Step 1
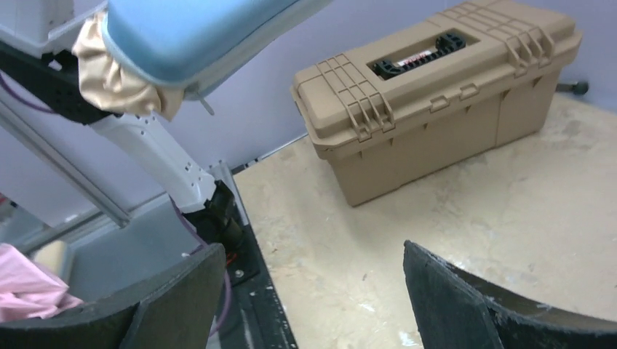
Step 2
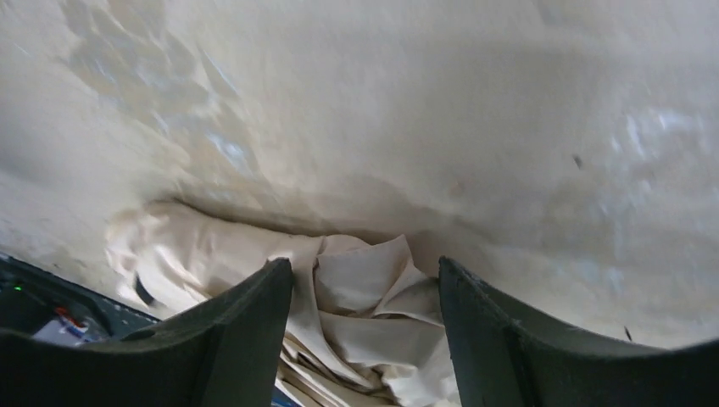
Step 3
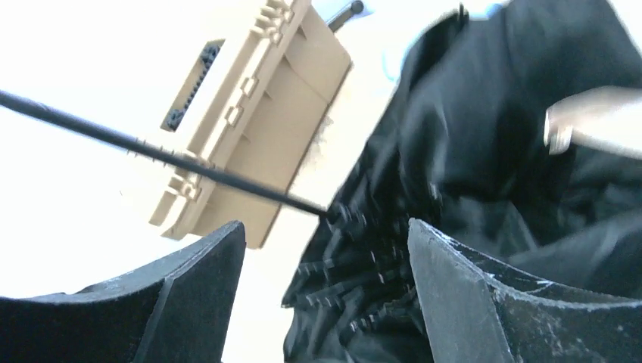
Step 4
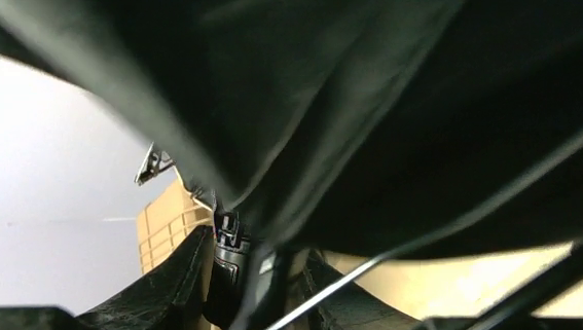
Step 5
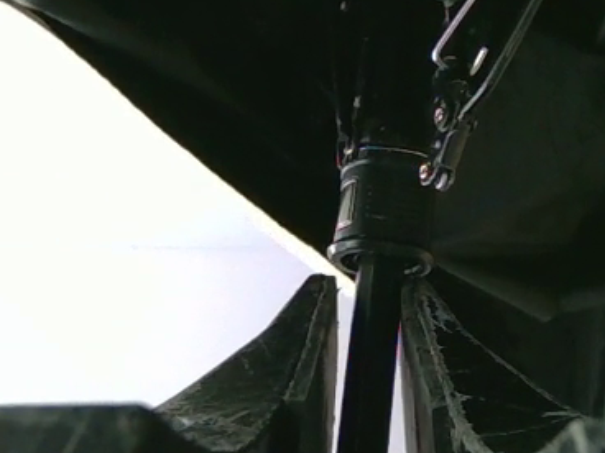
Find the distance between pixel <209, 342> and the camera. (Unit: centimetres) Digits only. 90.8
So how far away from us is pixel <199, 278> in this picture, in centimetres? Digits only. 94.6
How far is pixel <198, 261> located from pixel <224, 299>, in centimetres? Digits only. 6.4
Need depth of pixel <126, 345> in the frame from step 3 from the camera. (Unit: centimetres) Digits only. 6.4
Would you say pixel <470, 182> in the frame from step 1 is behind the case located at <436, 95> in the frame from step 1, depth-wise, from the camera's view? Yes.
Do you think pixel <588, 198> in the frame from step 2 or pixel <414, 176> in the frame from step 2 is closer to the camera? pixel <588, 198> in the frame from step 2
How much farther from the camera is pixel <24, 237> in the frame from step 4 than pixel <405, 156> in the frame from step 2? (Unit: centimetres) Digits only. 69.6
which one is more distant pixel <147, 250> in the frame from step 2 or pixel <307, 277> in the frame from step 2 pixel <147, 250> in the frame from step 2
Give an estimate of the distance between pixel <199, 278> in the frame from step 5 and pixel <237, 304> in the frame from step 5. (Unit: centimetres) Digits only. 6.2
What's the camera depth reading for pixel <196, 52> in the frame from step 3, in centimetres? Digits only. 55.6
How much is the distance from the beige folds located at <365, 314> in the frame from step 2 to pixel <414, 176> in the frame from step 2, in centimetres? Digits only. 5.9
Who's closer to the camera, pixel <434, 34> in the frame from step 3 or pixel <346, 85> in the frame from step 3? pixel <434, 34> in the frame from step 3
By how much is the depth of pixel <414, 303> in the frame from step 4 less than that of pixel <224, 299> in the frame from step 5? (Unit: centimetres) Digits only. 39.2
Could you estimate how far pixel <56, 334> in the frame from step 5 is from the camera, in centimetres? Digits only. 91.3
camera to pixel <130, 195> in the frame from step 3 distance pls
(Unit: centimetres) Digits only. 49.7
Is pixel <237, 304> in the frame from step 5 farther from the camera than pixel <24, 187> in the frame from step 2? Yes.
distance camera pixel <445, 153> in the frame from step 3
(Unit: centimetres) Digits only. 24.2
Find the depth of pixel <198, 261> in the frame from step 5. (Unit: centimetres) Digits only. 95.5
